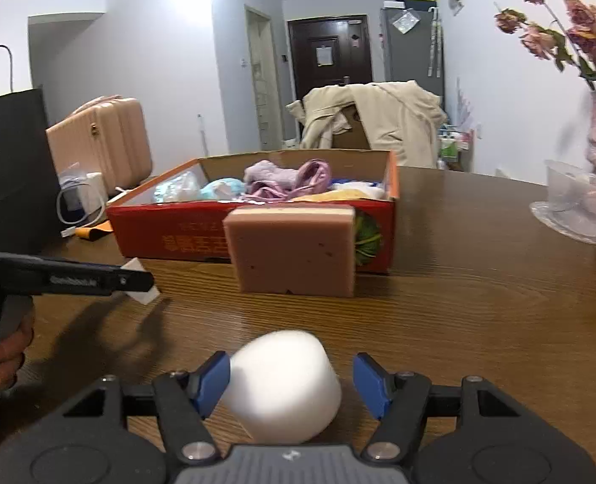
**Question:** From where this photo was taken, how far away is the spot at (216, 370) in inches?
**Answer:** approximately 4 in

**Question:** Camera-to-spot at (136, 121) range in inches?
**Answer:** approximately 26 in

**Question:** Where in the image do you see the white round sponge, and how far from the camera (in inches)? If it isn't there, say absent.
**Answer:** (287, 392), 5 in

